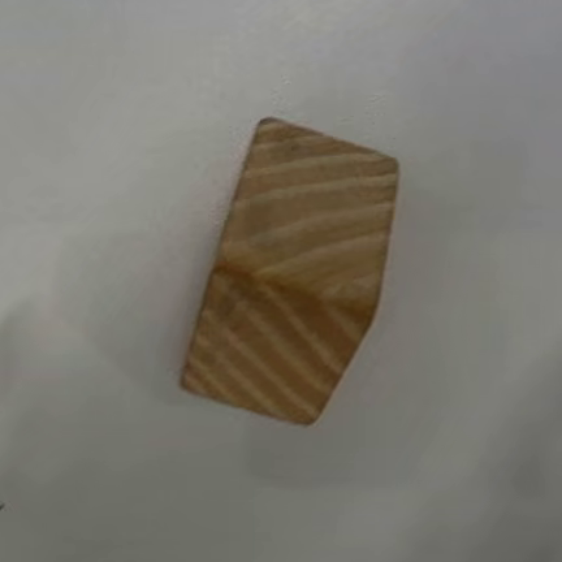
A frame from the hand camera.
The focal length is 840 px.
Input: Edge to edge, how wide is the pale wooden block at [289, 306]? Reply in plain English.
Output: 2.4 centimeters or so.
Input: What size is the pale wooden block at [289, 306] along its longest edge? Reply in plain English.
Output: Somewhere around 4.7 centimeters.
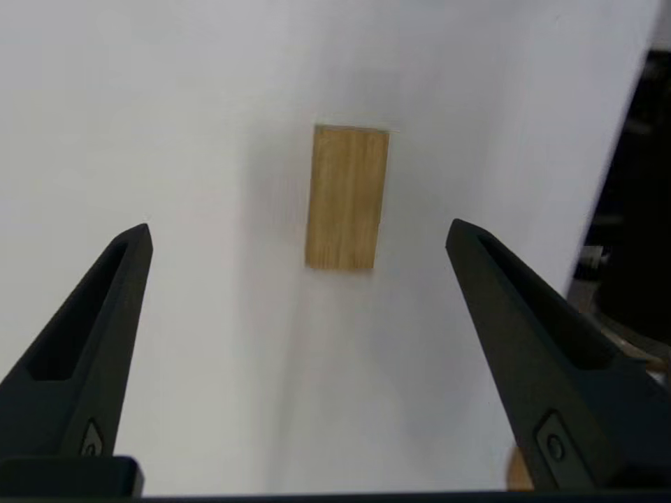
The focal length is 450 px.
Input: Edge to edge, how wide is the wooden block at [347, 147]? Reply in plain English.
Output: 2.9 centimeters or so.
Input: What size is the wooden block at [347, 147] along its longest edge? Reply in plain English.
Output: Somewhere around 5.8 centimeters.
